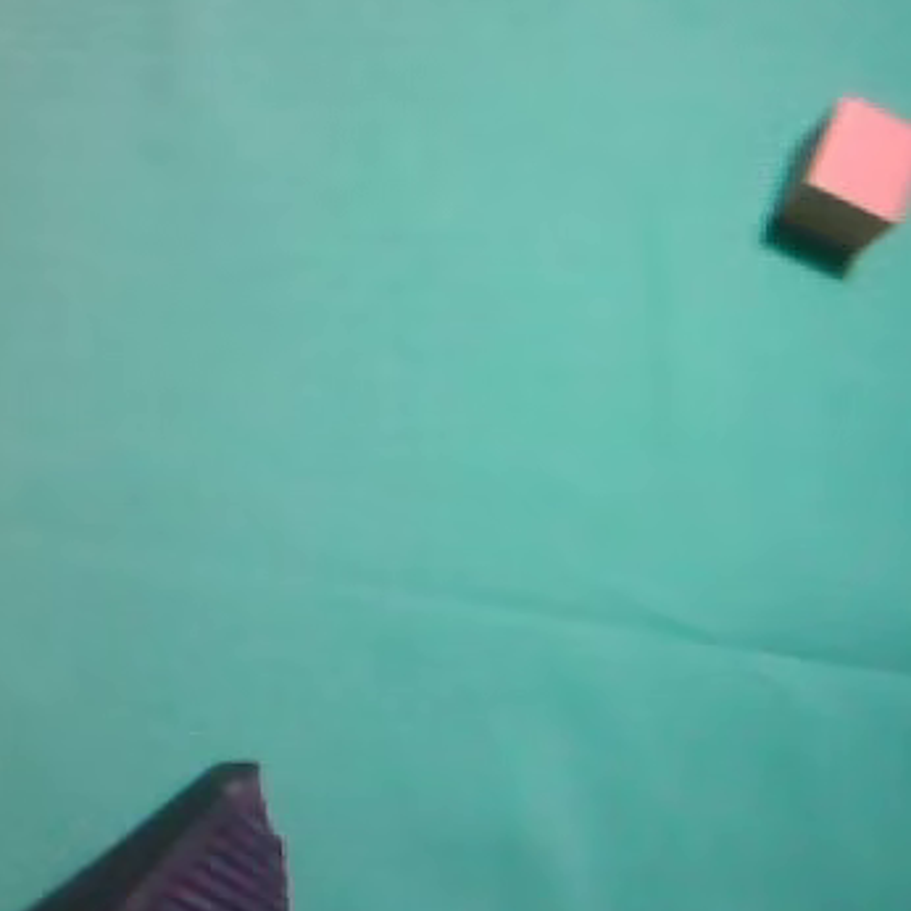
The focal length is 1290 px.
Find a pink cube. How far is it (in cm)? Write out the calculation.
Location: (851, 190)
Edge pixels: (826, 244), (888, 113)
Apparent size = sqrt((888 - 826)^2 + (244 - 113)^2) = 145 px
Actual size ≈ 4.2 cm
Distance = focal length * actual size / apparent size = 1290 * 4.2 / 145 = 37.4 cm
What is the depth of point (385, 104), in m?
0.372
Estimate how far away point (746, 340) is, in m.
0.389
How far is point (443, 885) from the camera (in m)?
0.343
